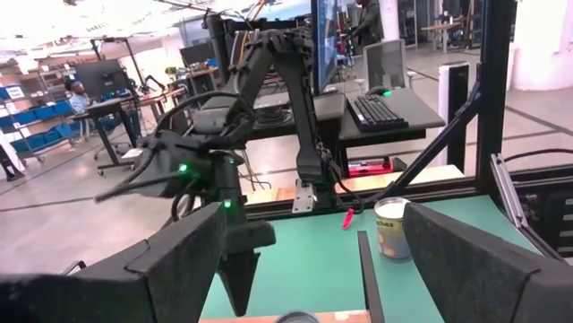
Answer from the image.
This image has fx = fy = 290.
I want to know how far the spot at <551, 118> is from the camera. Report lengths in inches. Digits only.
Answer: 120.6
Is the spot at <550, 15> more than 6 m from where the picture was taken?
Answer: No
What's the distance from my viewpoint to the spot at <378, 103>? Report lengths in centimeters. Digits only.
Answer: 122.4
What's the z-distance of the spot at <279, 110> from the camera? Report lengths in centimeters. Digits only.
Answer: 114.2
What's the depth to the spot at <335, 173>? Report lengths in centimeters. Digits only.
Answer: 69.0
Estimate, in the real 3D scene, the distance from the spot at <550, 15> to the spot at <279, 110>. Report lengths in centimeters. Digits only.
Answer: 420.1
